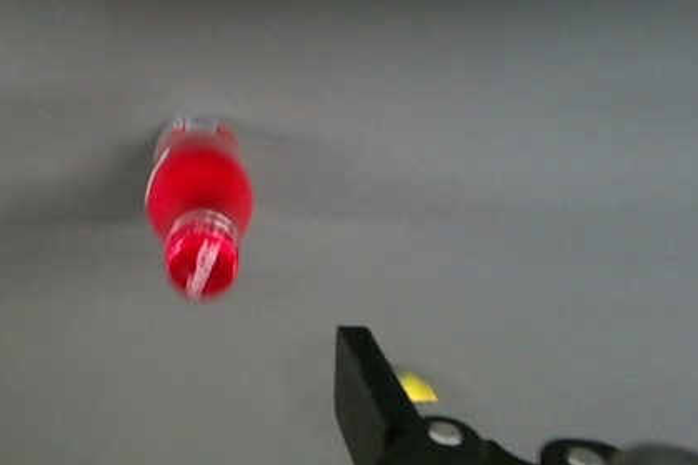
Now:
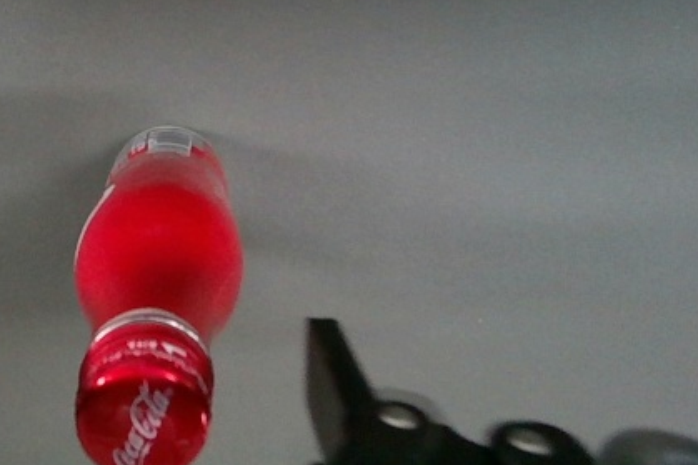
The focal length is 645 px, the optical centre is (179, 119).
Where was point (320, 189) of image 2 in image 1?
[307, 160]
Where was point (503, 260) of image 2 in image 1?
[441, 215]
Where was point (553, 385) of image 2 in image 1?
[478, 308]
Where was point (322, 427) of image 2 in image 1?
on the gripper
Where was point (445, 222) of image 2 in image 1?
[399, 186]
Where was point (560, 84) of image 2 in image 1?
[484, 85]
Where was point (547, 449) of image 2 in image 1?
on the gripper
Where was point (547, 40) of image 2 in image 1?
[474, 53]
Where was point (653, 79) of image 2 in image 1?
[552, 82]
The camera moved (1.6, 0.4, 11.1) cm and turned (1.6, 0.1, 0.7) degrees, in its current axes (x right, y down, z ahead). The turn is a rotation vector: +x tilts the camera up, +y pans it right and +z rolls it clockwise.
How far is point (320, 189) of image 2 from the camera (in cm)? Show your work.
Same point in image 1: (307, 160)
Lens distortion: small
Without the rotation = (307, 160) rotated by (-1.6, -0.1, -0.7) degrees = (307, 177)
Shift in x = 307 - 320 = -13 px
Pixels from centre = 307 - 179 = 128 px
Depth = (focal length * move right - pixels from centre * move ahead) / shift = (645 * 1.6 - 128 * 11.1) / (-13) = (1032 - 1420.8) / (-13) = -388.8 / (-13) = 29.9 cm
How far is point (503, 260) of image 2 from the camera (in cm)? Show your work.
Same point in image 1: (441, 215)
Lens distortion: small
Without the rotation = (441, 215) rotated by (-1.6, -0.1, -0.7) degrees = (442, 230)
Shift in x = 442 - 503 = -61 px
Pixels from centre = 442 - 179 = 263 px
Depth = (focal length * move right - pixels from centre * move ahead) / shift = (645 * 1.6 - 263 * 11.1) / (-61) = (1032 - 2919.3) / (-61) = -1887.3 / (-61) = 30.9 cm
